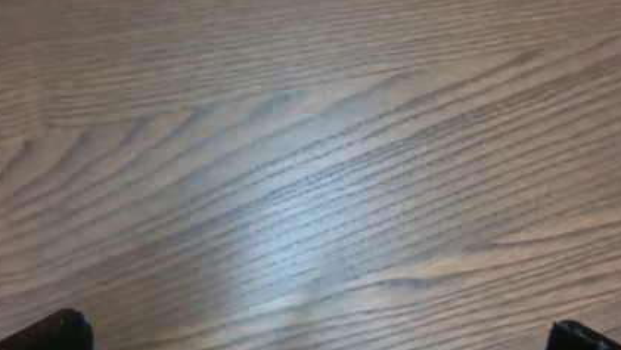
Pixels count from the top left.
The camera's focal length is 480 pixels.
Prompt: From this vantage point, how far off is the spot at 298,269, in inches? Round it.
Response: 11 inches.

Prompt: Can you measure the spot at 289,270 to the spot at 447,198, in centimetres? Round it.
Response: 11 centimetres.

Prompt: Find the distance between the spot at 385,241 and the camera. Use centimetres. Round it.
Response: 29 centimetres.

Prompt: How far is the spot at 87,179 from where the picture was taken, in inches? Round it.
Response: 11 inches.

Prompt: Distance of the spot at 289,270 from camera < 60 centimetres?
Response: Yes.

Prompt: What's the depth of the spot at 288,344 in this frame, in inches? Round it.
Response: 11 inches.

